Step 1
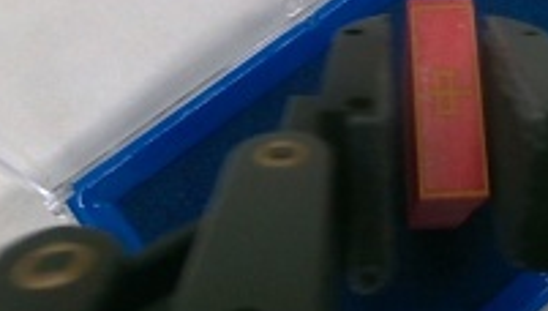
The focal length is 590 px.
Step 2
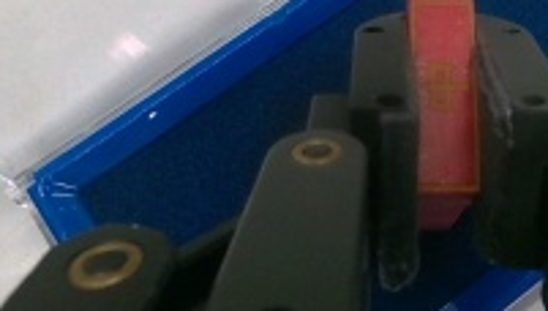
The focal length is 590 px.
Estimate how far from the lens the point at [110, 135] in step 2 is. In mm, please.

~136 mm

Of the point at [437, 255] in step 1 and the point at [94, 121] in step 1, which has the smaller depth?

the point at [437, 255] in step 1

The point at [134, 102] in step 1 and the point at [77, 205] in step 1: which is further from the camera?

the point at [134, 102] in step 1

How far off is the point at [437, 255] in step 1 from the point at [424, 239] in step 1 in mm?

~4 mm

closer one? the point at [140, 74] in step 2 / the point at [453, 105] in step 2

the point at [453, 105] in step 2

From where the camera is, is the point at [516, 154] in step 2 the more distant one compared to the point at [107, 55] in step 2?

no

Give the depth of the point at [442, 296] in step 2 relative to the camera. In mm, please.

~117 mm

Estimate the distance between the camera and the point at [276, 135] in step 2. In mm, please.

~132 mm

